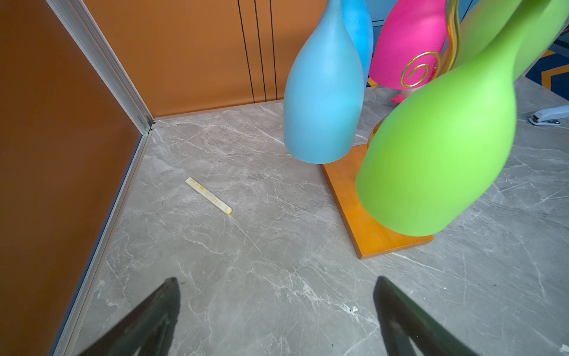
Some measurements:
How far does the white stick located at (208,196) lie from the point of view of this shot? 0.406 meters
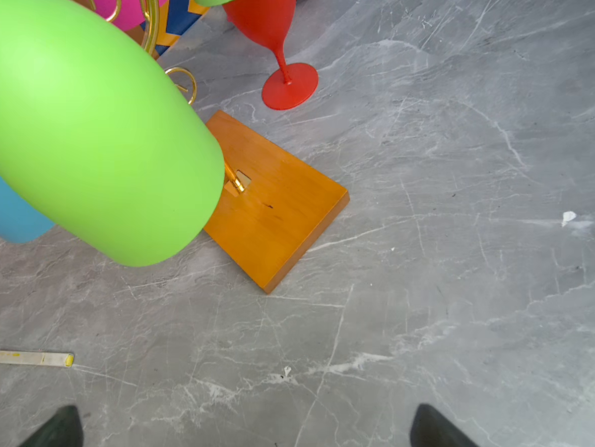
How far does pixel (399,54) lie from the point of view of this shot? 0.420 meters
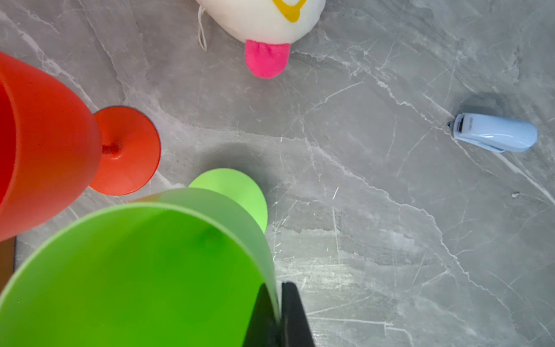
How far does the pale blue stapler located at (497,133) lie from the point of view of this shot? 0.250 meters
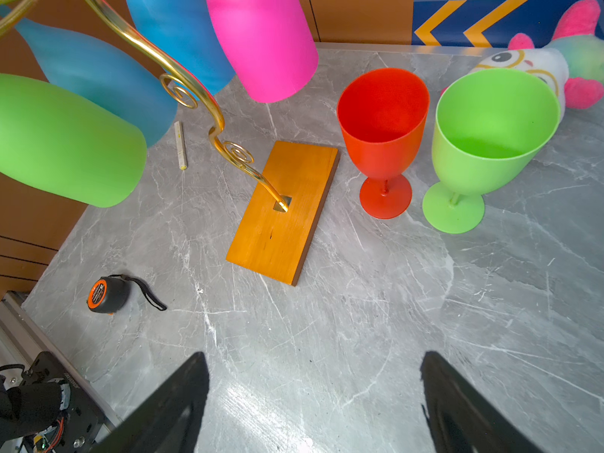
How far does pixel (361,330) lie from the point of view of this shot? 0.322 meters
